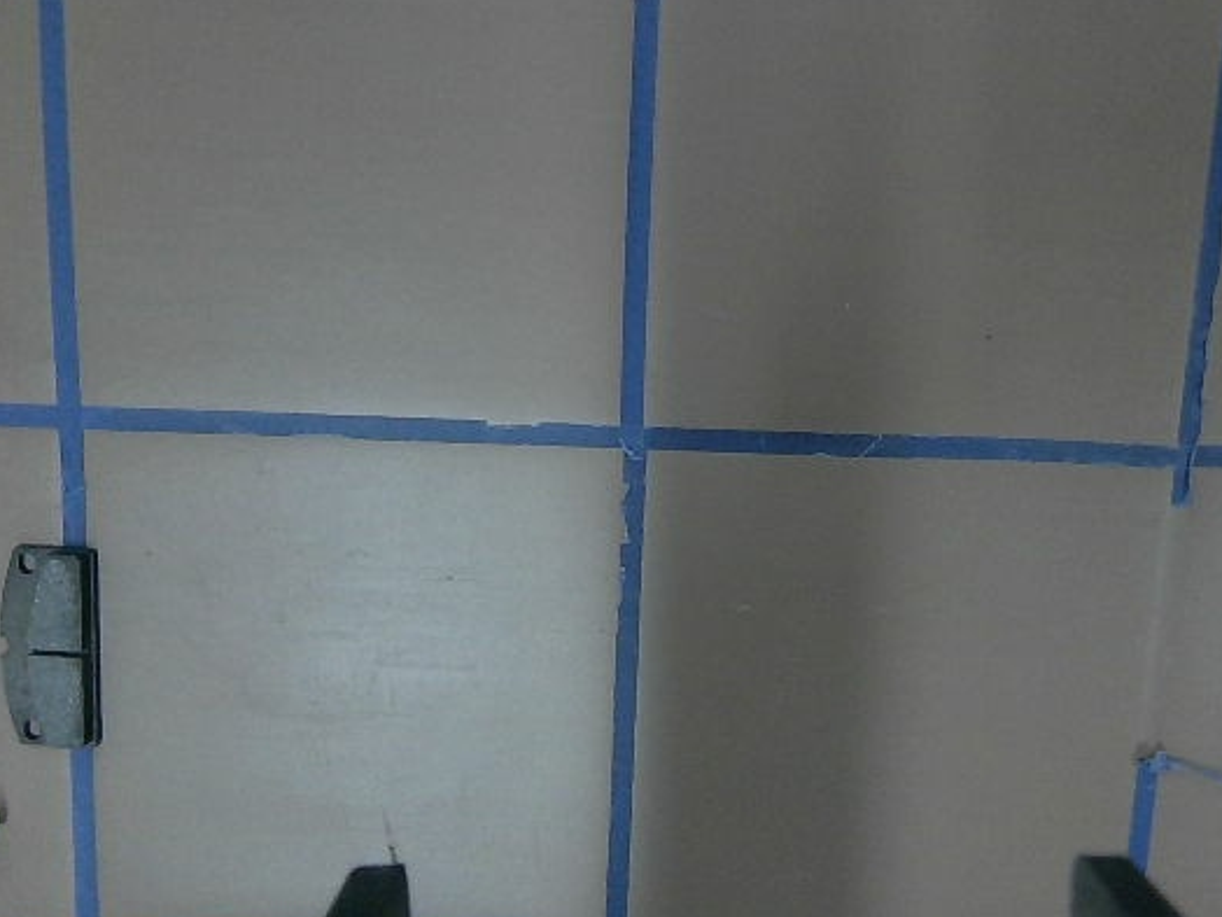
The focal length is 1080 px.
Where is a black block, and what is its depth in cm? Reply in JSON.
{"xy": [52, 647], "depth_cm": 47.0}
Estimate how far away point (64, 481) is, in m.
0.465
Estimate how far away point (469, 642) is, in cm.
48.0
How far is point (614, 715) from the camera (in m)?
0.486
